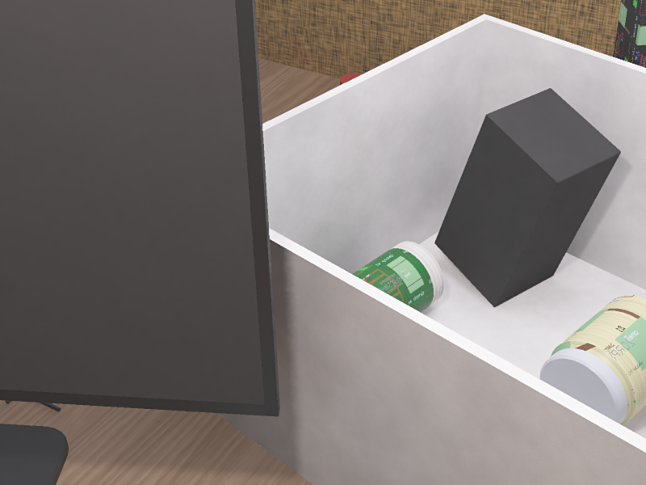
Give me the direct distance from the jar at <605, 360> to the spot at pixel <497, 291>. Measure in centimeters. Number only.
17.8
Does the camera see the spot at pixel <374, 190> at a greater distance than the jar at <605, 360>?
Yes
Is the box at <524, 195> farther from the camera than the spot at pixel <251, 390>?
Yes
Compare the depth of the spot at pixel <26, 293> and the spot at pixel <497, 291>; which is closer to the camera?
spot at pixel <26, 293>
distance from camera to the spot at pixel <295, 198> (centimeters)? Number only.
92.9
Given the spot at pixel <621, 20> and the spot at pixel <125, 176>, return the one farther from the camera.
spot at pixel <621, 20>
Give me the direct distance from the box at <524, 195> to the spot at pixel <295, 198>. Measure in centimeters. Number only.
19.6
